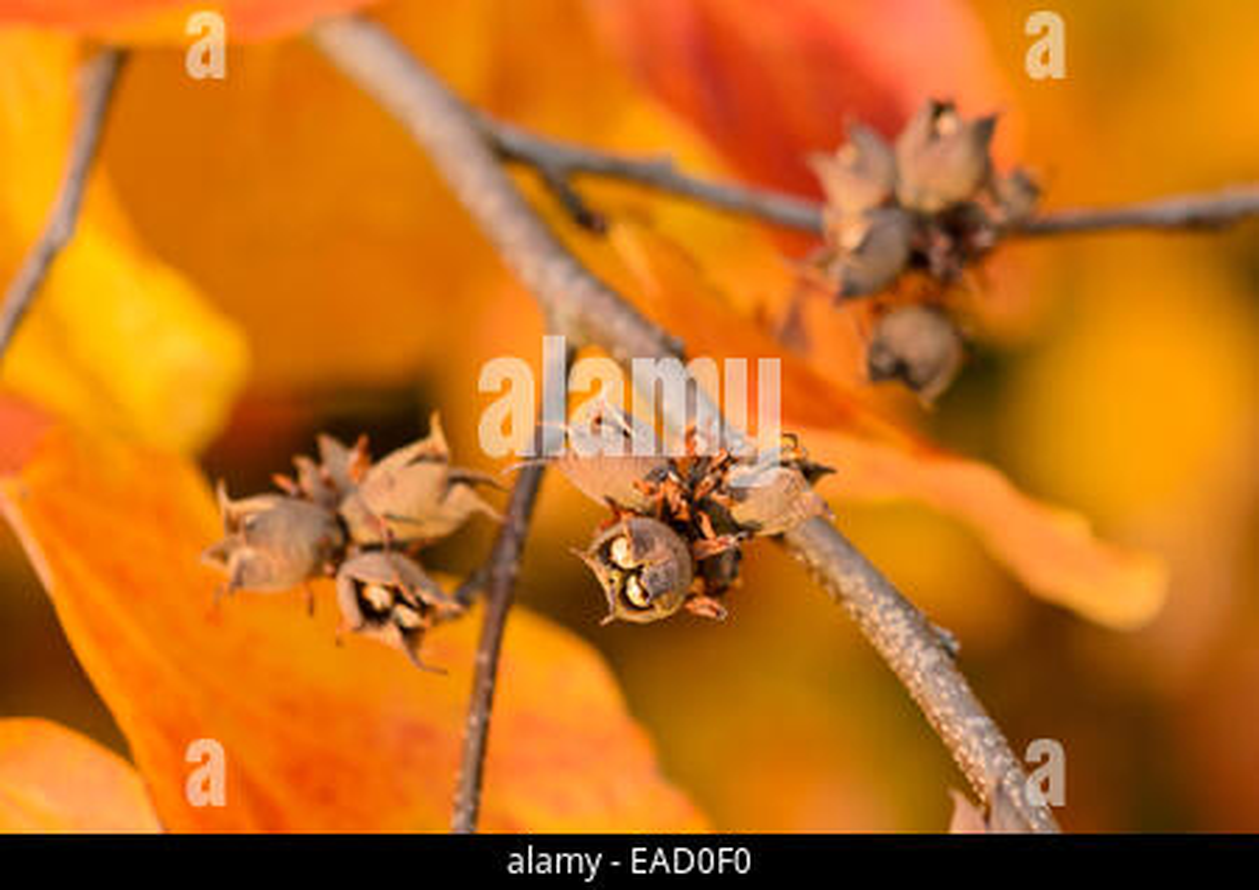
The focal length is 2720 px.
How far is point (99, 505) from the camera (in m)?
0.244
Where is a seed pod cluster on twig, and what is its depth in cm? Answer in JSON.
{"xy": [916, 230], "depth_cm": 24.1}
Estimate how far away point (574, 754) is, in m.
0.254
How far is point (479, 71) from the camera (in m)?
0.319
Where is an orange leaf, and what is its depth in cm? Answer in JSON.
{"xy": [899, 449], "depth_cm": 24.3}
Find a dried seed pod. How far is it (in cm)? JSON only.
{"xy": [415, 496], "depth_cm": 21.6}
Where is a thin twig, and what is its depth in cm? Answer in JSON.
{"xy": [650, 342], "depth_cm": 21.5}
